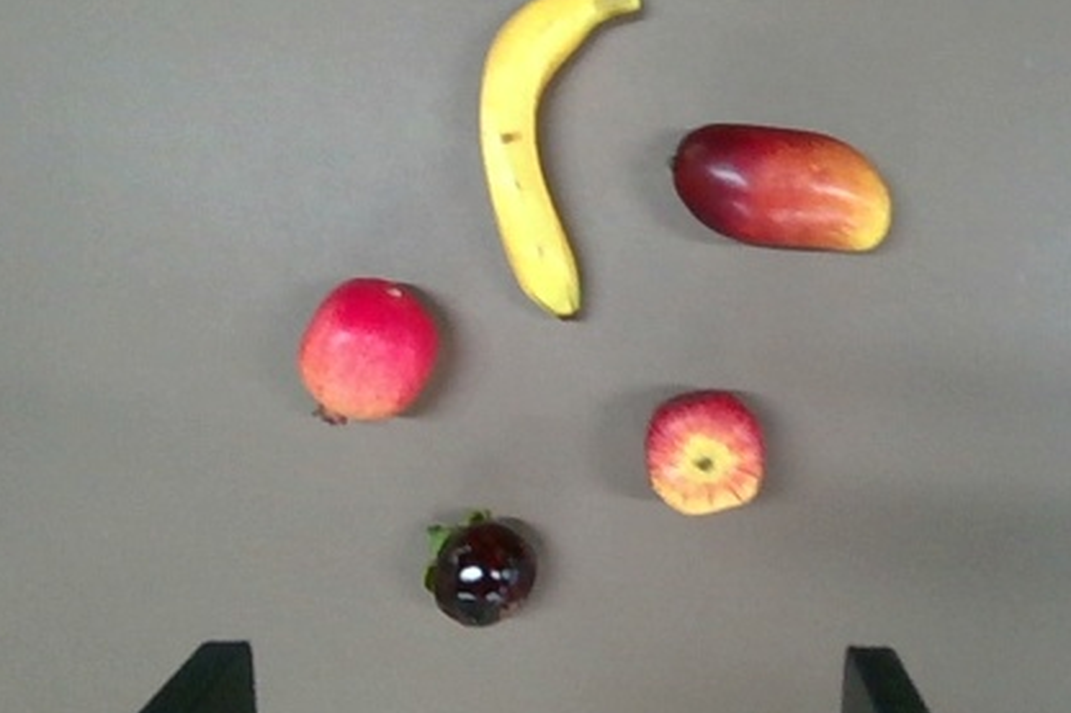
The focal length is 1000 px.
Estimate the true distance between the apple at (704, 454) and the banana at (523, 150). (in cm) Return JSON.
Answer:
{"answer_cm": 19.4}
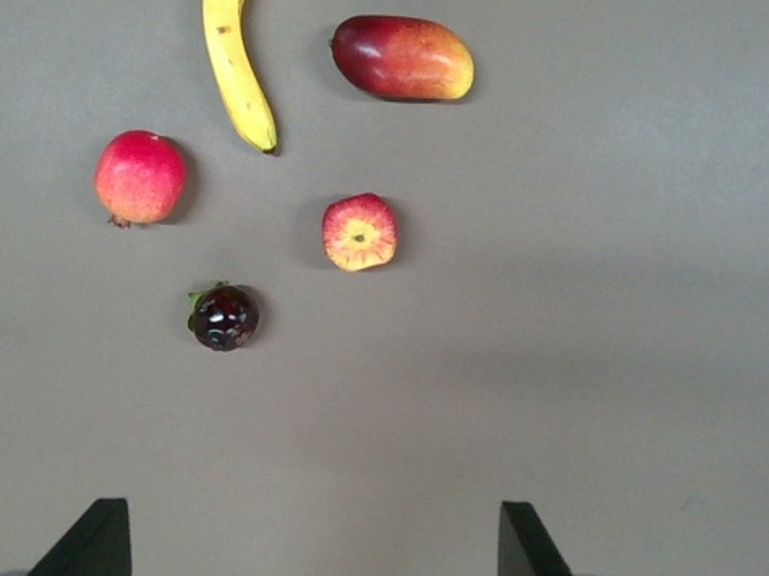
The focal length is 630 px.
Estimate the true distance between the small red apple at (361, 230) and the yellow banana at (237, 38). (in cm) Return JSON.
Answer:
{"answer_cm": 19.5}
